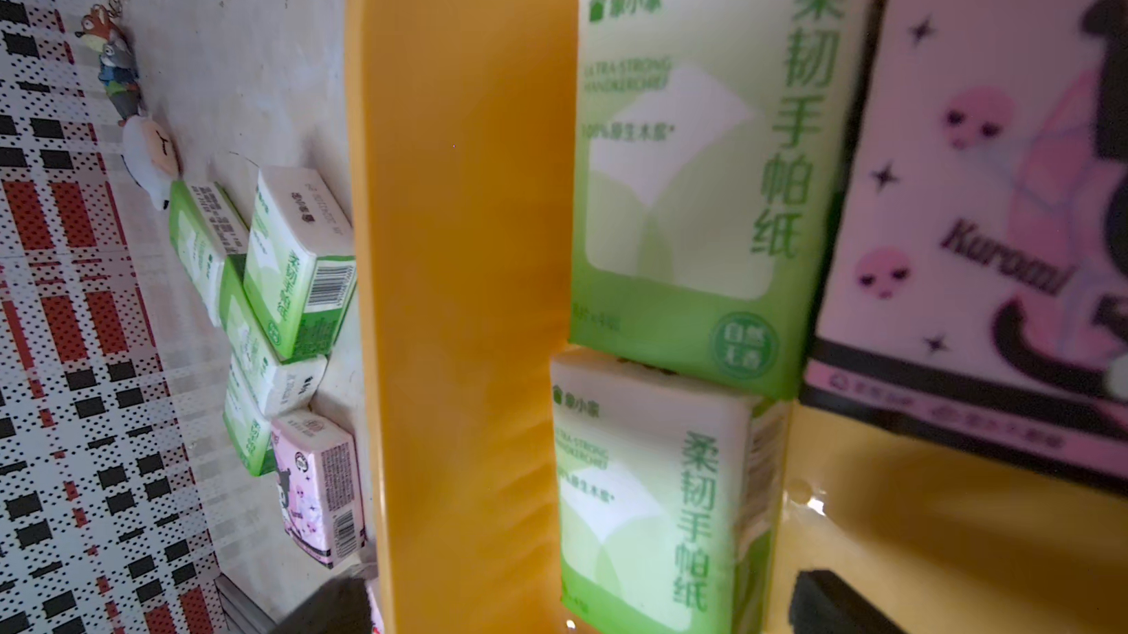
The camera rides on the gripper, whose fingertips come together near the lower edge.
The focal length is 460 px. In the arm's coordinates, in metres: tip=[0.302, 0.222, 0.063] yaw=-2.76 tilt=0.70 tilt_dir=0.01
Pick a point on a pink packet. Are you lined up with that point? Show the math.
Pink packet: at (1054, 194)
Spot straight below the gripper: (627, 558)
Gap right in the image ≈ 0.060 m
Gap up in the image ≈ 0.076 m
Image right, in the arm's axes = (cos(yaw), sin(yaw)) = (cos(-2.76), sin(-2.76)) = (-0.928, -0.372)
Image up, in the arm's axes = (-sin(yaw), cos(yaw)) = (0.372, -0.928)
Move = gap right · image right + gap up · image up = 0.060 · (-0.928, -0.372) + 0.076 · (0.372, -0.928) = (-0.027, -0.093) m
Target = tip + move = (0.302, 0.222) + (-0.027, -0.093) = (0.275, 0.129) m
Distance to move = √((-0.027)² + (-0.093)²) = 0.097 m
Lined up (within 0.02 m)? 0.097 ≥ 0.02, so no
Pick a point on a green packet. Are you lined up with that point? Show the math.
Green packet: at (689, 157)
Spot straight below the gripper: (627, 558)
Gap right in the image ≈ 0.011 m
Gap up in the image ≈ 0.084 m
Image right, in the arm's axes = (cos(yaw), sin(yaw)) = (cos(-2.76), sin(-2.76)) = (-0.928, -0.372)
Image up, in the arm's axes = (-sin(yaw), cos(yaw)) = (0.372, -0.928)
Move = gap right · image right + gap up · image up = 0.011 · (-0.928, -0.372) + 0.084 · (0.372, -0.928) = (0.021, -0.082) m
Target = tip + move = (0.302, 0.222) + (0.021, -0.082) = (0.323, 0.140) m
Distance to move = √(0.021² + (-0.082)²) = 0.085 m
Lined up (within 0.02 m)? 0.085 ≥ 0.02, so no
